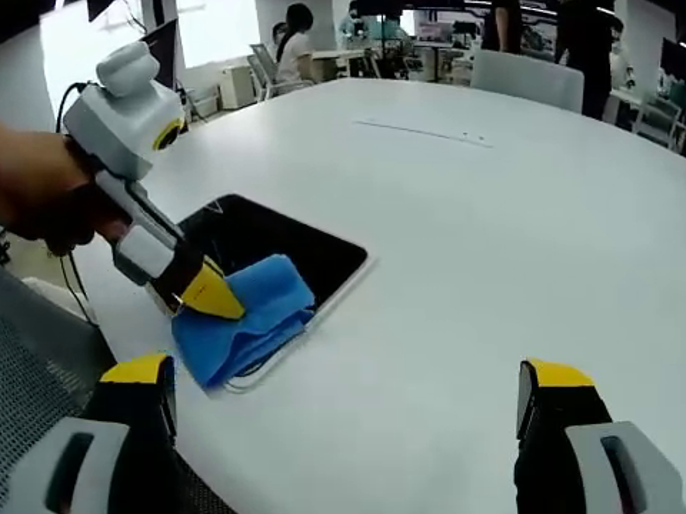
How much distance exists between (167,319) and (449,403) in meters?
0.23

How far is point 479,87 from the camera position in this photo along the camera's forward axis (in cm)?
95.8

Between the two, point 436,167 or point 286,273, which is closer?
point 286,273

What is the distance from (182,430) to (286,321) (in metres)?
0.11

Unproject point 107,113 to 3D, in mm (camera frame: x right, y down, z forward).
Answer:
(-124, -73, 109)

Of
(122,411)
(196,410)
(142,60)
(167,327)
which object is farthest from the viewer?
(167,327)

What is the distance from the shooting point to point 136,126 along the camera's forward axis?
122mm

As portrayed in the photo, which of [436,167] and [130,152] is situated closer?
[130,152]

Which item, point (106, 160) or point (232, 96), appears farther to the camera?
point (232, 96)

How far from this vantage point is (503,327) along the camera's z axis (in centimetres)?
20.4

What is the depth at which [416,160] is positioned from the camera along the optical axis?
41.7 cm

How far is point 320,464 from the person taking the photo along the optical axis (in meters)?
0.14

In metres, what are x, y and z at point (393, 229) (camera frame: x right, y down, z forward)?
(0.051, -0.027, 0.297)

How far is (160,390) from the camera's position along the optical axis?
0.260ft

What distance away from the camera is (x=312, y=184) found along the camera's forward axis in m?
0.37

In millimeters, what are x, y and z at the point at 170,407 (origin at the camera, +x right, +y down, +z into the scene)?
(-58, 54, 83)

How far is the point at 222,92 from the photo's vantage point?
3.72 m

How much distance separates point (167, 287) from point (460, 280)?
22.2 cm

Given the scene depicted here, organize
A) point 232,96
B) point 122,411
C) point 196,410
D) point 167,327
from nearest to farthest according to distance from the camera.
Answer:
point 122,411 < point 196,410 < point 167,327 < point 232,96

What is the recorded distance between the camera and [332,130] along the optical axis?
539 millimetres

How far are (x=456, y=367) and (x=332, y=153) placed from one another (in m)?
0.36

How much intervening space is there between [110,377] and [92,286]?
0.26 metres

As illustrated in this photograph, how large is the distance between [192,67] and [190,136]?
4197 millimetres
